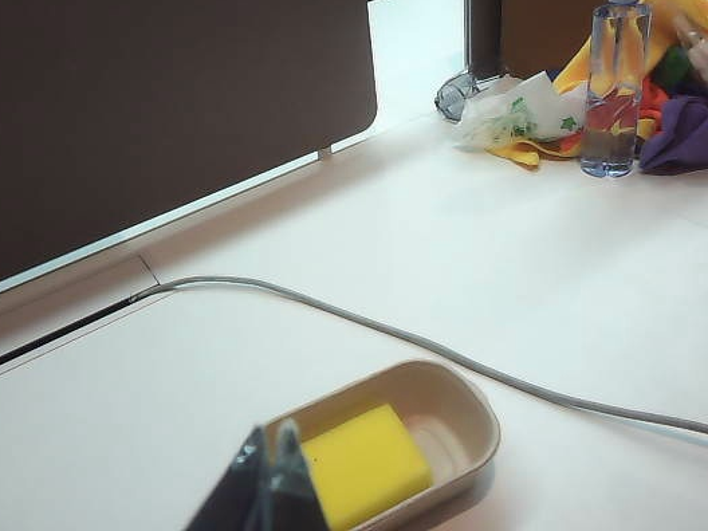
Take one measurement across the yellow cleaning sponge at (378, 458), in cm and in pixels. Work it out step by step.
True span ≈ 8.1 cm
Edges: (318, 491), (413, 440)
Span in pixels = √((413 - 318)² + (491 - 440)²) = 108 px
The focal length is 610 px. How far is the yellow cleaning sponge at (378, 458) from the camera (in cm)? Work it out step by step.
Distance from the camera = focal length · true span / span in pixels = 610 · 8.1 / 108 = 45.8 cm
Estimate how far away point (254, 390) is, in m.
0.570
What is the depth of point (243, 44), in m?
0.767
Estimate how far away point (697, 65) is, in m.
0.779
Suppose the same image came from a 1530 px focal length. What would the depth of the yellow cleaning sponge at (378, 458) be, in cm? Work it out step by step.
Distance from the camera = focal length · true span / span in pixels = 1530 · 8.1 / 108 = 114.8 cm
